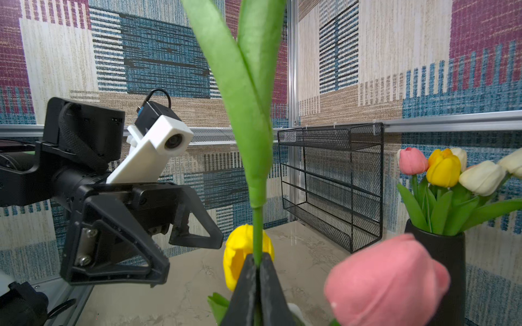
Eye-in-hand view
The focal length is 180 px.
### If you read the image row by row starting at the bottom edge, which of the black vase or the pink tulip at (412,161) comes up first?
the black vase

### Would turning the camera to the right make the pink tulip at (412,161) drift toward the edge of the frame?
no

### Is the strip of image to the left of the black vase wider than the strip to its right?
yes

